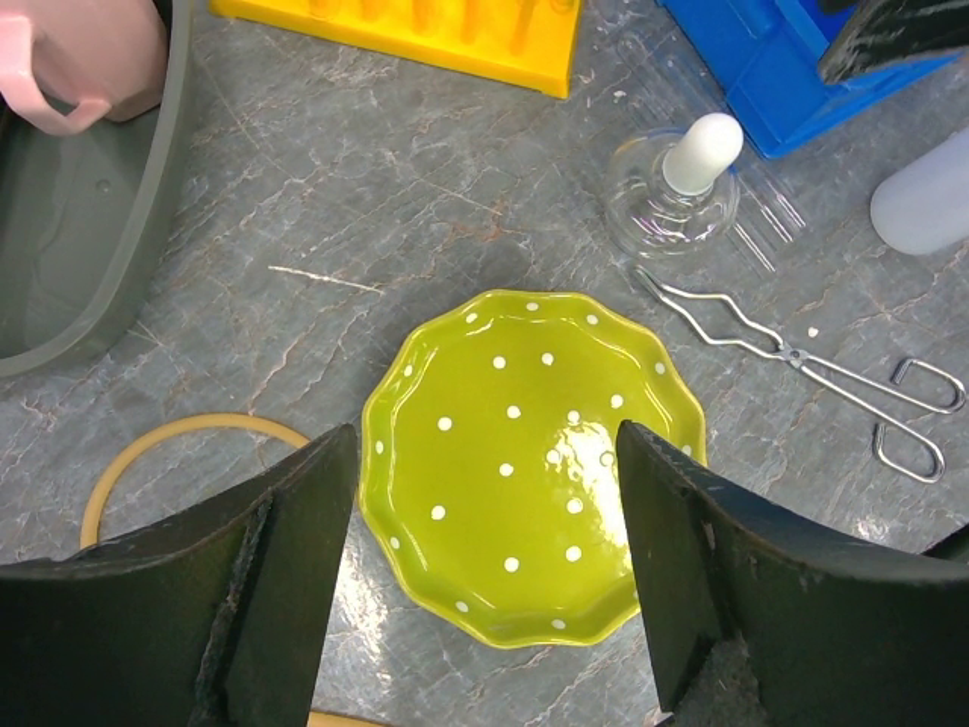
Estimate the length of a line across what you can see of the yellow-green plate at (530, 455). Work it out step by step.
Physical span: about 19.1 cm
Edge pixels: (449, 621), (596, 302)
Apparent span = sqrt((596 - 449)^2 + (621 - 302)^2) = 351 px
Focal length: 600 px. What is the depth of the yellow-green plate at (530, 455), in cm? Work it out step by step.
Depth = focal length * physical span / apparent span = 600 * 19.1 / 351 = 32.6 cm
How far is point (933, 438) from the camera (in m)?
0.377
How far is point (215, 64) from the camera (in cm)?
37.1
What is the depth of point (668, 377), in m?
0.342
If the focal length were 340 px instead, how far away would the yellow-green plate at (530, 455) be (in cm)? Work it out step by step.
Depth = focal length * physical span / apparent span = 340 * 19.1 / 351 = 18.5 cm
